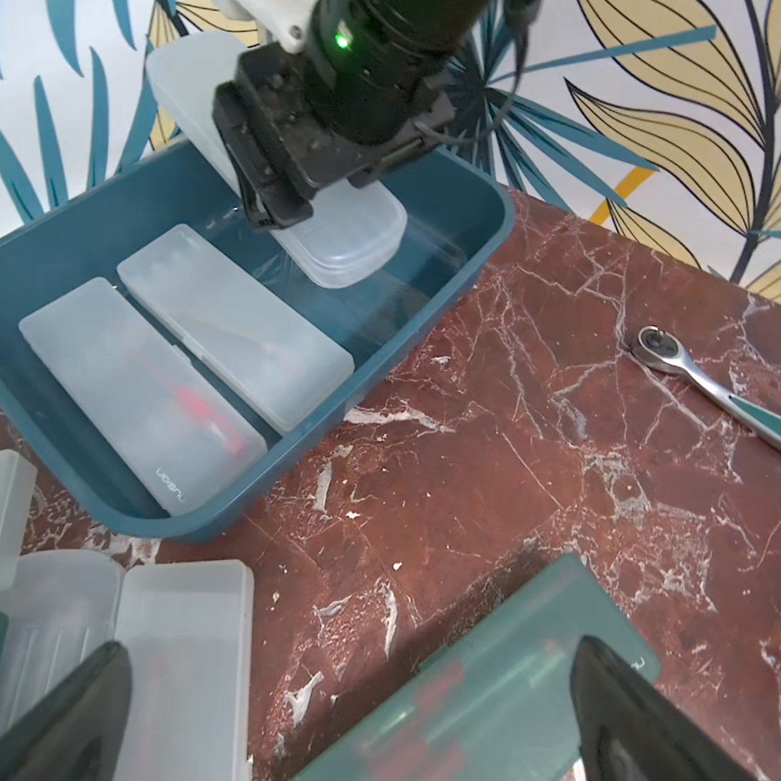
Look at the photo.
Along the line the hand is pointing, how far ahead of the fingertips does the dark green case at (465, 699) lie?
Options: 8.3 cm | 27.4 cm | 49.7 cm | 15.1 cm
8.3 cm
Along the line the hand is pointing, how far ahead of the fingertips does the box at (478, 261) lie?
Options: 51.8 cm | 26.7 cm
26.7 cm
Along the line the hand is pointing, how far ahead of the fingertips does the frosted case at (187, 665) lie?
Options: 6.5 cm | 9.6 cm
9.6 cm
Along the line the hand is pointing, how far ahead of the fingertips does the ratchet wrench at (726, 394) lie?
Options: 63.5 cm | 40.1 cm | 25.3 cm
25.3 cm
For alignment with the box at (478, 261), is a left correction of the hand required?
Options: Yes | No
No
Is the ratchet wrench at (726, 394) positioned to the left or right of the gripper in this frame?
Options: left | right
right
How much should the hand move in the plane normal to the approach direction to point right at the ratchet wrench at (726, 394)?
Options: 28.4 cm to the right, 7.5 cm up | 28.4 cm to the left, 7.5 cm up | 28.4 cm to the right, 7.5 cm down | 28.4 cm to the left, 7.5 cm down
28.4 cm to the right, 7.5 cm down
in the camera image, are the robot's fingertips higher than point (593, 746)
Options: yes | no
yes
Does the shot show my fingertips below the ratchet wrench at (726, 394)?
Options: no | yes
yes
